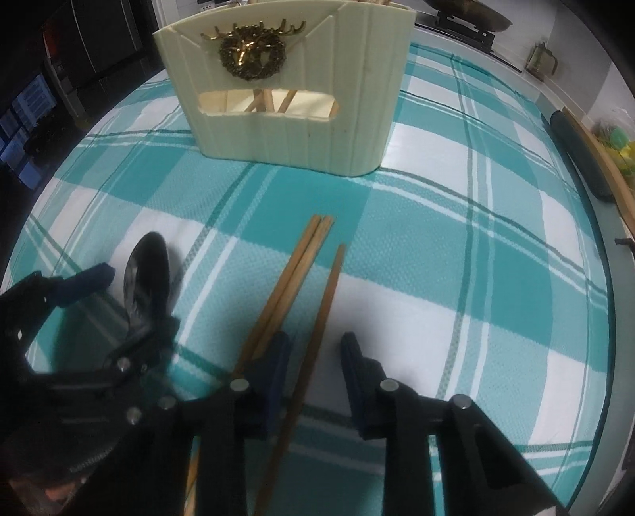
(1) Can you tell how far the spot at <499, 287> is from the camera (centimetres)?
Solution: Roughly 13.4 cm.
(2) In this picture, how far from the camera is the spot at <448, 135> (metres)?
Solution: Around 0.194 m.
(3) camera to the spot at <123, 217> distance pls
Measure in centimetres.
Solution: Roughly 16.1 cm from the viewpoint.
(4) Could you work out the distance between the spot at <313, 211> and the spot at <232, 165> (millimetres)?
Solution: Around 82 mm.
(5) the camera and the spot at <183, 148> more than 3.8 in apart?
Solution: yes
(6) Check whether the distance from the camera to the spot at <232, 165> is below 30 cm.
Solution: yes
